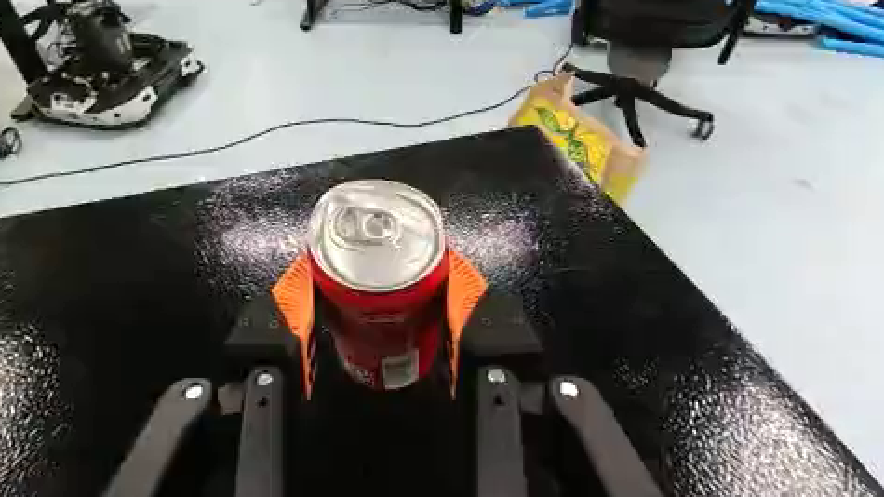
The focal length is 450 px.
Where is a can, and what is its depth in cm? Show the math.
Position in the image: (378, 237)
Endpoints: (317, 285), (443, 285)
Apparent size = 443 - 317 = 126 px
Real size ≈ 4.9 cm
Depth = focal length · real size / apparent size = 450 · 4.9 / 126 = 17.5 cm
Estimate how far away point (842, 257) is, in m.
1.304
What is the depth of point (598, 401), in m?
0.118
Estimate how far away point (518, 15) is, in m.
2.705
